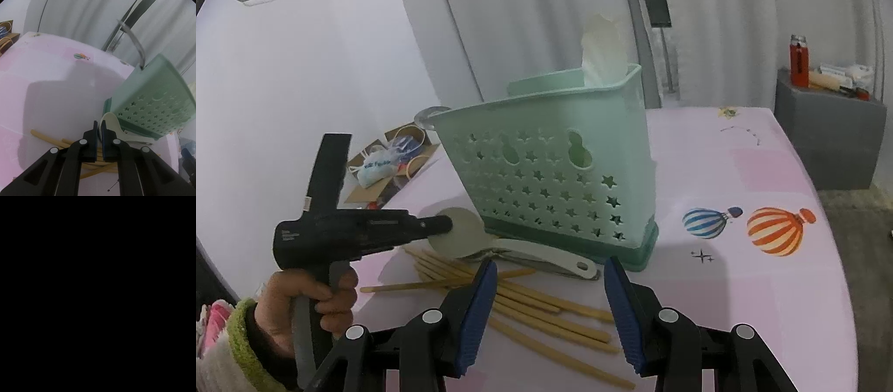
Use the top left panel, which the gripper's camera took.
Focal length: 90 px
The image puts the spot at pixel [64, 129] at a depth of 11.7 cm.
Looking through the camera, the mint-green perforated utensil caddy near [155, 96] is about 10.0 cm away.
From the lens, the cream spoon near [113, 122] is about 13.9 cm away.
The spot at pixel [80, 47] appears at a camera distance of 28.5 cm.
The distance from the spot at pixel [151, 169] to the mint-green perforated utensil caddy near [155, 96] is 8.4 cm.
